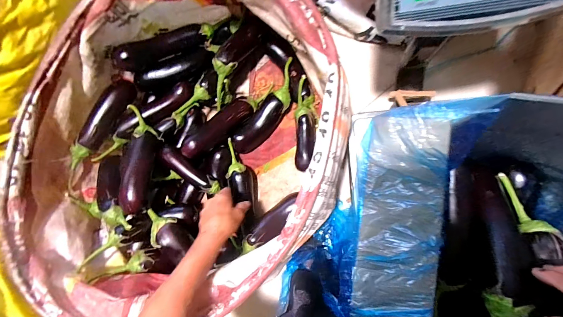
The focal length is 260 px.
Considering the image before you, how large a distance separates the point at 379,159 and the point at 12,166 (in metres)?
0.613

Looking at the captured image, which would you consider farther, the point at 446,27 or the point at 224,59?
the point at 224,59

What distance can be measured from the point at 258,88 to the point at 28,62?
46.0 centimetres

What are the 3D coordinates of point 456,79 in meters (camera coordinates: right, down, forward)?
(0.413, -0.188, 0.613)

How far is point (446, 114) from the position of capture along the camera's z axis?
0.842 feet

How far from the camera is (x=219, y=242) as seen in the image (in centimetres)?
39.8

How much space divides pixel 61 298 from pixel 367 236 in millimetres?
481

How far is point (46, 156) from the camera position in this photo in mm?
516

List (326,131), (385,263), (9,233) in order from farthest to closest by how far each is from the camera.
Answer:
1. (9,233)
2. (326,131)
3. (385,263)

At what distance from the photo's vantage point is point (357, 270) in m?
0.316

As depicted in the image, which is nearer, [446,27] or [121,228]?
[446,27]

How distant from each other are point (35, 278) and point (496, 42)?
102.1 cm

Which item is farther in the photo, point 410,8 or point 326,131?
point 326,131

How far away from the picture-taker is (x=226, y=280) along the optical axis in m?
0.399

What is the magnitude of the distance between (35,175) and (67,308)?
26.2cm

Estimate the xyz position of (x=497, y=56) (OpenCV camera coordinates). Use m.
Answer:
(0.500, -0.236, 0.602)

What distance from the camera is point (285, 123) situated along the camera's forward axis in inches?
25.09

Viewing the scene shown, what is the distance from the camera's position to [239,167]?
1.923 feet

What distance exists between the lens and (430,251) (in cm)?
28.3

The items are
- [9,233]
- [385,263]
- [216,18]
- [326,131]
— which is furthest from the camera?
[216,18]

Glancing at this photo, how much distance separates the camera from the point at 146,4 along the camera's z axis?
0.481m

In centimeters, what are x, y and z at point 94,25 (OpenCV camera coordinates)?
(-34.4, -24.4, 47.6)

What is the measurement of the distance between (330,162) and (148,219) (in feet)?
1.341
